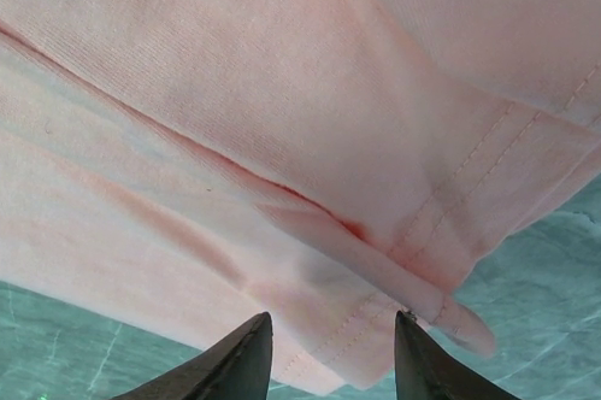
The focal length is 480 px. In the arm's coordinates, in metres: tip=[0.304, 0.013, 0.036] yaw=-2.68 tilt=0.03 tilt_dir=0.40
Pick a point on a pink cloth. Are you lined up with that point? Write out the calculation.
Pink cloth: pixel (189, 157)
Spot straight below the gripper: (333, 287)
Error right in the image ≈ -0.031 m
Error up in the image ≈ 0.058 m
Image right, in the arm's axes = (cos(yaw), sin(yaw)) = (cos(-2.68), sin(-2.68)) = (-0.895, -0.445)
Image up, in the arm's axes = (-sin(yaw), cos(yaw)) = (0.445, -0.895)
Move = error right × image right + error up × image up = -0.031 × (-0.895, -0.445) + 0.058 × (0.445, -0.895) = (0.054, -0.038) m
Target = tip + move = (0.304, 0.013) + (0.054, -0.038) = (0.358, -0.025) m
Length of the move = √(0.054² + (-0.038)²) = 0.066 m
Lined up (within 0.02 m)? 0.066 ≥ 0.02, so no
